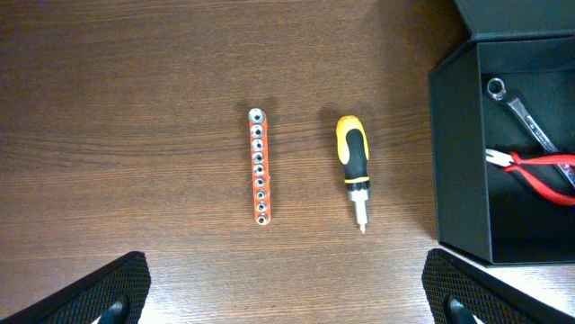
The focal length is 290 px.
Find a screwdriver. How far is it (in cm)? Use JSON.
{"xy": [352, 139], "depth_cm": 28.3}
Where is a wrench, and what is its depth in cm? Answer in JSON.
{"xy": [498, 94], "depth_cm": 29.9}
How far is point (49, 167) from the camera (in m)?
0.329
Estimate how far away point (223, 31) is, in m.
0.328
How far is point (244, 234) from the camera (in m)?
0.315
